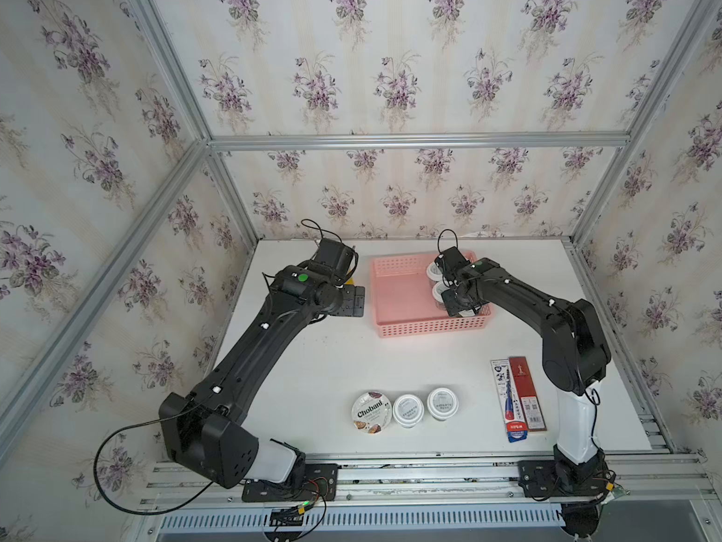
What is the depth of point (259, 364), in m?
0.45
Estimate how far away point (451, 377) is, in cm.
90.8
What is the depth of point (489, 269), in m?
0.69
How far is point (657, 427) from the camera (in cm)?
84.7
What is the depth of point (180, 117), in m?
0.87
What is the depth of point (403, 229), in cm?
124.1
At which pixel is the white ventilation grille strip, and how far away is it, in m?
(504, 519), 0.712 m
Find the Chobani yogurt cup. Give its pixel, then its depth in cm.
(371, 412), 79.7 cm
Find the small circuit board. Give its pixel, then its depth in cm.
(292, 516), 72.2 cm
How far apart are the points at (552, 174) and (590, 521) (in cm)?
92.4
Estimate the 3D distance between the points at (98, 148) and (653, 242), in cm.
130.0
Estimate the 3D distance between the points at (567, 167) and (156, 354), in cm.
124.1
